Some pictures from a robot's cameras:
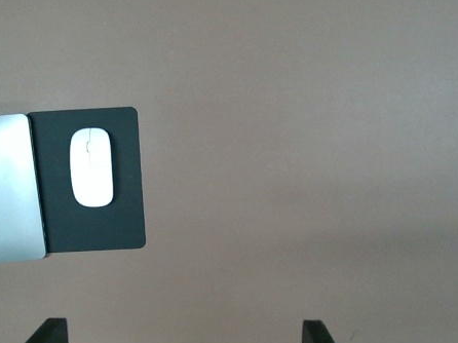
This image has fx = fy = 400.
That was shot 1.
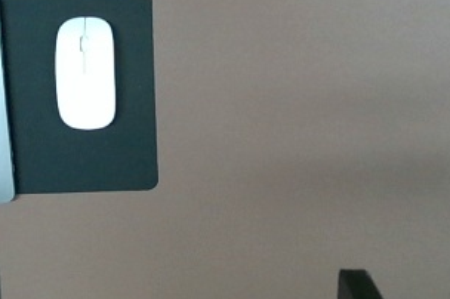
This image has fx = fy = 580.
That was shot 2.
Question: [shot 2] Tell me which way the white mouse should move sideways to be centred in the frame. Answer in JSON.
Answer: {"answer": "right"}

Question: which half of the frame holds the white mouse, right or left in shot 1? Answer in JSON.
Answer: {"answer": "left"}

